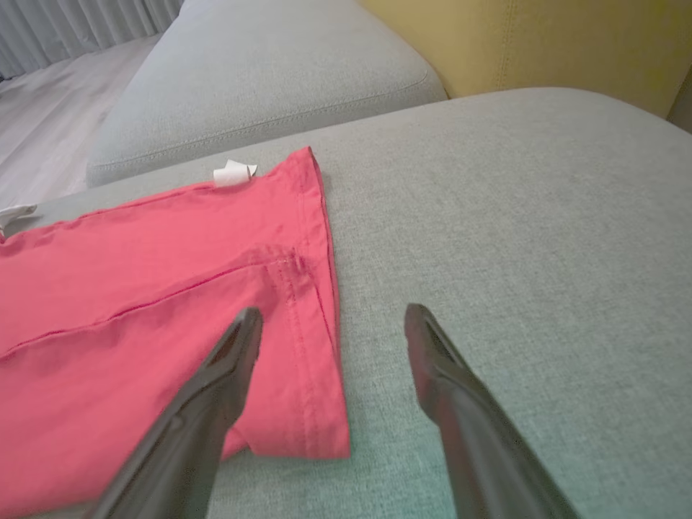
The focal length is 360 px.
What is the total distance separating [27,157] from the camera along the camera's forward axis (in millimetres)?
1509

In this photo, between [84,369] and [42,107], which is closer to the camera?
[84,369]

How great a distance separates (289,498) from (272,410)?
3.3 cm

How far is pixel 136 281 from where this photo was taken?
0.209 m

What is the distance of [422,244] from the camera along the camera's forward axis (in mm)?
211

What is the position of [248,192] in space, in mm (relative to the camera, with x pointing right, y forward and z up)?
(-72, 263, 49)

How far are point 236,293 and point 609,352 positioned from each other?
176 mm

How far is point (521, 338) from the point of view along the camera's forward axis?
163mm

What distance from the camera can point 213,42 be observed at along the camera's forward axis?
0.708 m

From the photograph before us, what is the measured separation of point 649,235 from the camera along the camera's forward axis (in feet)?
0.657

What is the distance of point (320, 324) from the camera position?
6.63 inches

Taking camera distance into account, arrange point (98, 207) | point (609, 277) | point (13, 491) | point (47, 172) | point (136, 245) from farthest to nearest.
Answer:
point (47, 172)
point (98, 207)
point (136, 245)
point (609, 277)
point (13, 491)

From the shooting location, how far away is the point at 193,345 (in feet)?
0.533

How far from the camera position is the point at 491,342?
163 mm

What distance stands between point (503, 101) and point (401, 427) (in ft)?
1.091

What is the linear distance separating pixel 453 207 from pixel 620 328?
110 mm

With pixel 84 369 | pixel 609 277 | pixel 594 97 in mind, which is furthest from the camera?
pixel 594 97

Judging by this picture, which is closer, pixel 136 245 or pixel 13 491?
pixel 13 491

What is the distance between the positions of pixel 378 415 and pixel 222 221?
168mm

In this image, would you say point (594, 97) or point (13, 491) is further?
point (594, 97)

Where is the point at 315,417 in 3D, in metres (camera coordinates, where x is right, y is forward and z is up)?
(-0.012, 0.135, -0.063)

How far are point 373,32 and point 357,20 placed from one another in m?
0.098

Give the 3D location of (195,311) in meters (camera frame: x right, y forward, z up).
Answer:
(-0.078, 0.180, -0.027)
